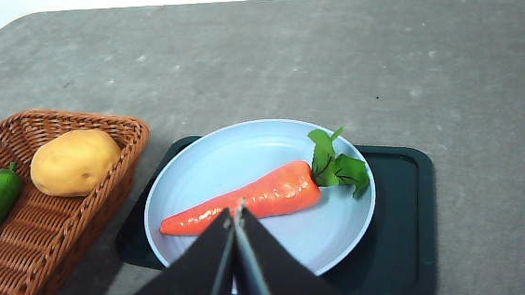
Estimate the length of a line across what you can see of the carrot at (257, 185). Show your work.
Real size ≈ 14.5 cm
Opposite edges: (184, 210), (348, 156)
Size in the image = sqrt((348 - 184)^2 + (210 - 156)^2) = 173 px
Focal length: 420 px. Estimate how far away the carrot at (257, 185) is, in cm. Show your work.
Distance = focal length * real size / size in the image = 420 * 14.5 / 173 = 35.2 cm
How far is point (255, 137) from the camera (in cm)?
42.6
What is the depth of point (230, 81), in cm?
55.7
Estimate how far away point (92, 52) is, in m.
0.72
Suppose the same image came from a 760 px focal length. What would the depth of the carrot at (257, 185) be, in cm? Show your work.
Distance = focal length * real size / size in the image = 760 * 14.5 / 173 = 63.7 cm
